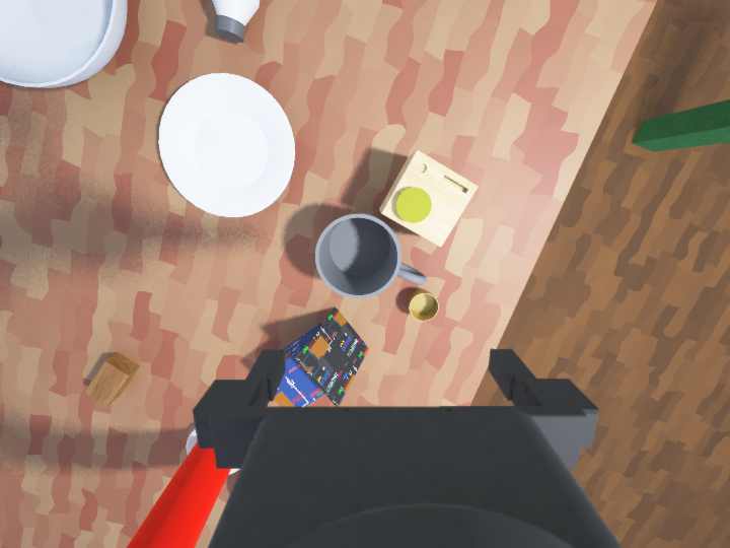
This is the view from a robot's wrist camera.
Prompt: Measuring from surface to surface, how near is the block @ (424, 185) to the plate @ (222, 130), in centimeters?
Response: about 11.4 cm

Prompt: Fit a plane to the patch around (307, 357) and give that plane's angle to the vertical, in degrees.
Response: about 26°

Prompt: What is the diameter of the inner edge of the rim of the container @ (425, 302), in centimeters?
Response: about 3.6 cm

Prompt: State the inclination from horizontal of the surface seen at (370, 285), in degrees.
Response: about 87°

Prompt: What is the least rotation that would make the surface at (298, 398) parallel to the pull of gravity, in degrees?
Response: about 90°

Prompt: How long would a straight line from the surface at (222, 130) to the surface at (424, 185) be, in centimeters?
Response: about 25.3 cm

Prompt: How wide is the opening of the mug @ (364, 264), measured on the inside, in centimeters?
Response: about 8.6 cm

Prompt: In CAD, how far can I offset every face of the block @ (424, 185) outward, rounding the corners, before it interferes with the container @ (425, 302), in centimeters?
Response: about 6.8 cm

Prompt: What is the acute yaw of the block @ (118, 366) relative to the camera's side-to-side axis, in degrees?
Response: about 52°

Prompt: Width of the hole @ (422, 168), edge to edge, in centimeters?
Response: about 1.0 cm

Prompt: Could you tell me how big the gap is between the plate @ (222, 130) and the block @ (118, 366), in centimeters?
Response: about 24.9 cm

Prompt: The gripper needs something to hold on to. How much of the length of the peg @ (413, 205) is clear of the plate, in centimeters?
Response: about 0.8 cm

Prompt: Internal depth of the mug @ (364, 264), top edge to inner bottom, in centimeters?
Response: about 7.2 cm

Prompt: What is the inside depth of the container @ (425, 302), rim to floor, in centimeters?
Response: about 2.2 cm

